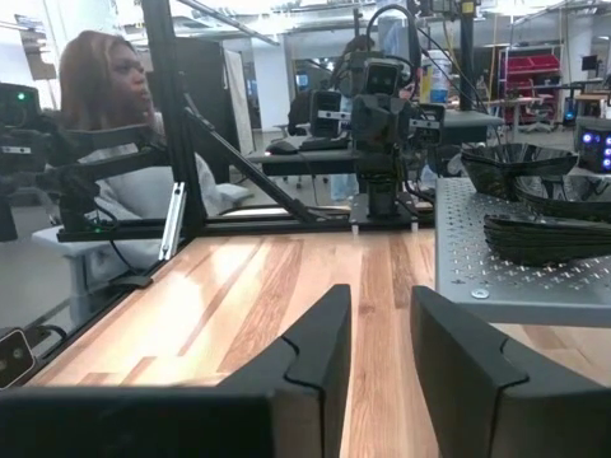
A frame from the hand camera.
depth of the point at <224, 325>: 48 cm.
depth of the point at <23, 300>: 252 cm.
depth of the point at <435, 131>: 57 cm.
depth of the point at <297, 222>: 83 cm.
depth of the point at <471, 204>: 37 cm.
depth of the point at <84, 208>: 83 cm.
